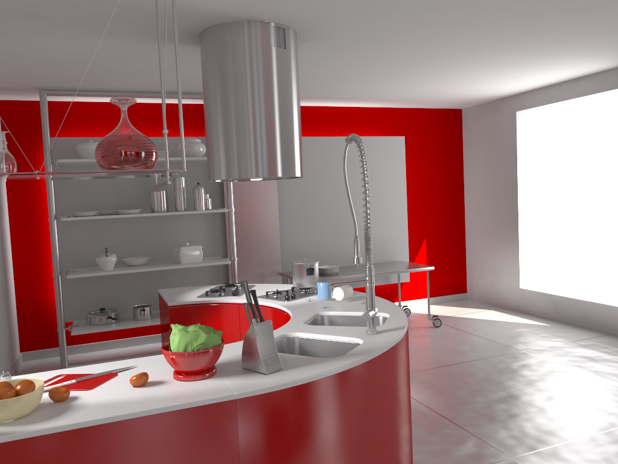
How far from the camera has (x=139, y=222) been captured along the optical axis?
18.0ft

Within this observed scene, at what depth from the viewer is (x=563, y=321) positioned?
19.3 feet

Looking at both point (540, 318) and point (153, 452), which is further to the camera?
point (540, 318)

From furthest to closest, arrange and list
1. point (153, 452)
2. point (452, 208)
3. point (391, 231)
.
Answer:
point (452, 208) → point (391, 231) → point (153, 452)

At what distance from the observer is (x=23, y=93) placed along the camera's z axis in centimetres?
501

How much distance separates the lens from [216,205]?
18.9 feet

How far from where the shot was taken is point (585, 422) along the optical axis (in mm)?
3420

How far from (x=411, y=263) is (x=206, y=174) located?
2548mm

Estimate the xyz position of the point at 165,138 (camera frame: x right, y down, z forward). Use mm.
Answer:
(-575, -372, 2137)

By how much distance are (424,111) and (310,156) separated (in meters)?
1.88

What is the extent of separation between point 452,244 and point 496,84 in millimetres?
2368

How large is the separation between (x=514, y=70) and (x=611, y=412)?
121 inches

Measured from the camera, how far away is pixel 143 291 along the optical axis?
18.1 ft

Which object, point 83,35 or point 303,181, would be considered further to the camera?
point 303,181

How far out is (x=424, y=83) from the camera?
17.7ft

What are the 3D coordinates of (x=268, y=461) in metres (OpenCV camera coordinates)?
(-0.14, 0.79, 1.83)

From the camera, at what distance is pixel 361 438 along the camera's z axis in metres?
2.09

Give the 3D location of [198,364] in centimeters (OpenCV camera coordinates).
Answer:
(-39, 47, 189)

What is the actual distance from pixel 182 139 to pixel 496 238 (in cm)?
576

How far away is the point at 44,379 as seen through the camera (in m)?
2.01

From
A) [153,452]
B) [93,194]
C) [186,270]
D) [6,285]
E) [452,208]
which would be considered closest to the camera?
[153,452]

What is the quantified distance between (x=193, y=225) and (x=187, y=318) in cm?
233
